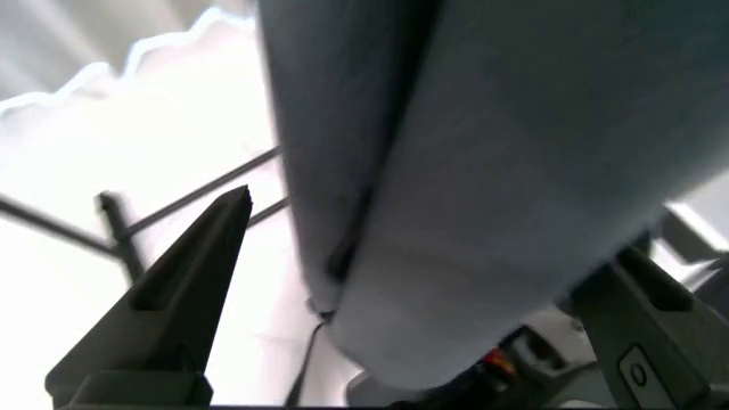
Q1. Camera distance of the point at (x=146, y=96)? Roughly is fine.
A1. 107 cm

Q2. Determine the distance from the point at (x=172, y=227) to the point at (x=70, y=157). Roughly is fine.
A2. 39 cm

Q3. does the point at (x=317, y=342) sit closer to the lens than the point at (x=70, y=157) does
(yes/no)
A3. yes

Q4. dist the point at (x=317, y=342) to the point at (x=80, y=144)? Roughly is fine.
A4. 92 cm

Q5. checking depth order, the point at (x=354, y=375) or the point at (x=80, y=144) nearer the camera?
A5. the point at (x=354, y=375)

Q6. Give the depth of the point at (x=133, y=256) relative to the camera. Roughly is fine.
A6. 85 cm

